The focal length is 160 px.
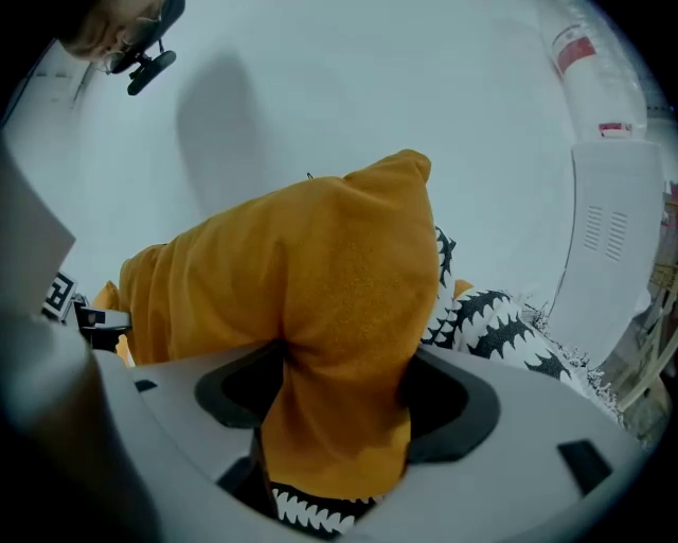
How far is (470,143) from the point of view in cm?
37.0

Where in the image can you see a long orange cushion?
(317, 275)
